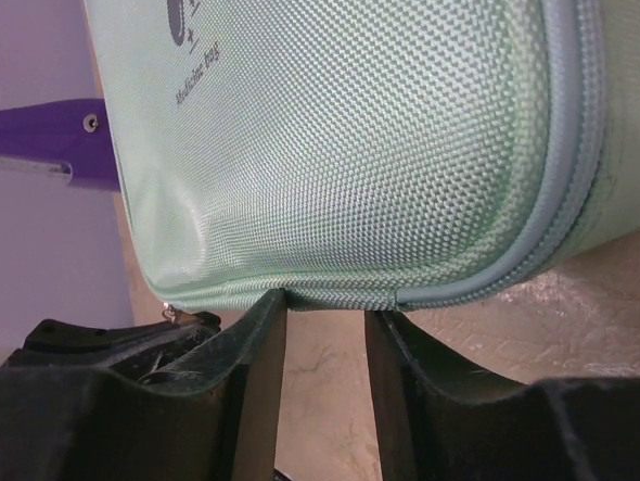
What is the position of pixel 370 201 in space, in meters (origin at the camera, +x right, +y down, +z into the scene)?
(0.011, -0.009, 0.097)

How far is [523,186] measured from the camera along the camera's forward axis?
3.02 inches

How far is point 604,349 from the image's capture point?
147mm

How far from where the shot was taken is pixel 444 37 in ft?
0.26

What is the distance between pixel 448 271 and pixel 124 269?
70.4 cm

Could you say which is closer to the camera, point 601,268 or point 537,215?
point 537,215

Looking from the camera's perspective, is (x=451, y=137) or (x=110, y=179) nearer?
(x=451, y=137)

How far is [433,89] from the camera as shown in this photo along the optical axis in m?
0.08

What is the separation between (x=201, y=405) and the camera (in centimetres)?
4.9

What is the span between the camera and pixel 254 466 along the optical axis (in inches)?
3.13

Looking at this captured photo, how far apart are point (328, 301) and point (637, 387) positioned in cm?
9.4

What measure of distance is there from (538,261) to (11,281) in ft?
2.37

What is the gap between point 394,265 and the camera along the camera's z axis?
4.00 inches

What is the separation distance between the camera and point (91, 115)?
50.7 centimetres

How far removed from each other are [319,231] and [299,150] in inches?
0.87

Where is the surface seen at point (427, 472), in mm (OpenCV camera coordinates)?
(16, 35, 64)

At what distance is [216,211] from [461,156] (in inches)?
3.88

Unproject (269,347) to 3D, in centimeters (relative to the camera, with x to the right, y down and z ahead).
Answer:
(-1.2, 2.5, 10.1)

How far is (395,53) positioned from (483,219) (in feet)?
0.12

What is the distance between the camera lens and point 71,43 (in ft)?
2.16

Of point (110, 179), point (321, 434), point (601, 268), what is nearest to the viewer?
point (601, 268)

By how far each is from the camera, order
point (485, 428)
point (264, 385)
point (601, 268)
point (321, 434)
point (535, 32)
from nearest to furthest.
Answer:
point (485, 428), point (535, 32), point (264, 385), point (601, 268), point (321, 434)

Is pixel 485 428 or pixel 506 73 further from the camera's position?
pixel 506 73
